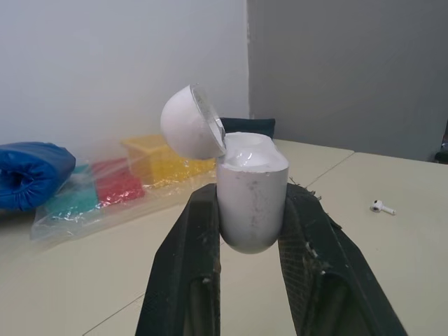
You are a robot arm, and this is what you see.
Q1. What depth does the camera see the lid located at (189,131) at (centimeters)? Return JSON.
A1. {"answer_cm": 7.1}

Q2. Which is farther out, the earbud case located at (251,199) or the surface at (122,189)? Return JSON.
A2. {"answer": "surface at (122,189)"}

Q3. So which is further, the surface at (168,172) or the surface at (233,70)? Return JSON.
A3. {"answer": "surface at (233,70)"}

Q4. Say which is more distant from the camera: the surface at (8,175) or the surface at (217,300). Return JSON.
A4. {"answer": "surface at (8,175)"}

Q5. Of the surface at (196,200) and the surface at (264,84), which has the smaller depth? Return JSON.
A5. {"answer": "surface at (196,200)"}

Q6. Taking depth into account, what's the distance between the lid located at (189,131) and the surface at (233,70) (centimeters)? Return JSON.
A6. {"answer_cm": 82.7}

